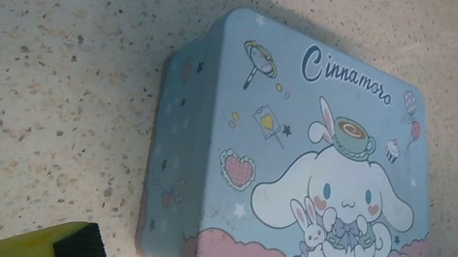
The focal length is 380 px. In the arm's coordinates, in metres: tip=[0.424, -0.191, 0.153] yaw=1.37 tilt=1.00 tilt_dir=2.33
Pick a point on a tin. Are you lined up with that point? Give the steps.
Tin: at (289, 164)
Spot straight below the gripper: (104, 226)
Gap right in the image ~ 0.060 m
Gap up in the image ~ 0.032 m
Image right, in the arm's axes = (cos(yaw), sin(yaw)) = (cos(1.37), sin(1.37)) = (0.199, 0.980)
Image up, in the arm's axes = (-sin(yaw), cos(yaw)) = (-0.980, 0.199)
Move = gap right * image right + gap up * image up = 0.060 * (0.199, 0.980) + 0.032 * (-0.980, 0.199) = (-0.019, 0.065) m
Target = tip + move = (0.424, -0.191) + (-0.019, 0.065) = (0.405, -0.126) m
Distance to move = sqrt((-0.019)**2 + 0.065**2) = 0.068 m
Lined up (within 0.02 m)? 0.068 >= 0.02, so no
